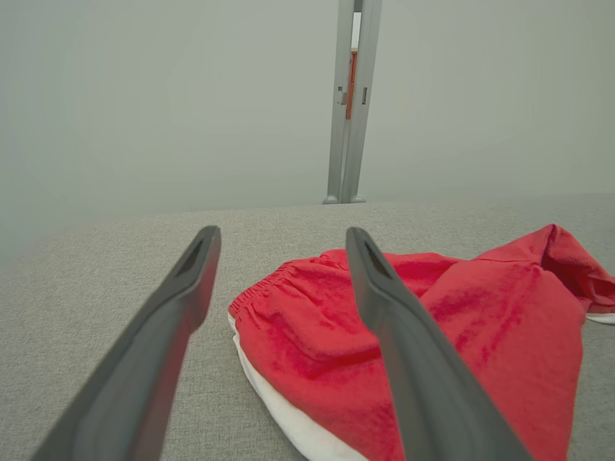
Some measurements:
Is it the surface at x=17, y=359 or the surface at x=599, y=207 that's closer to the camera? The surface at x=17, y=359
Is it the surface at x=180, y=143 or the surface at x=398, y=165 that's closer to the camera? The surface at x=180, y=143
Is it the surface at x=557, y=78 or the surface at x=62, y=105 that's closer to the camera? The surface at x=62, y=105
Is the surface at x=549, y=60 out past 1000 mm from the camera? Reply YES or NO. NO
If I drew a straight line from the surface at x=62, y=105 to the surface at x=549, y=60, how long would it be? Roughly 1055 mm
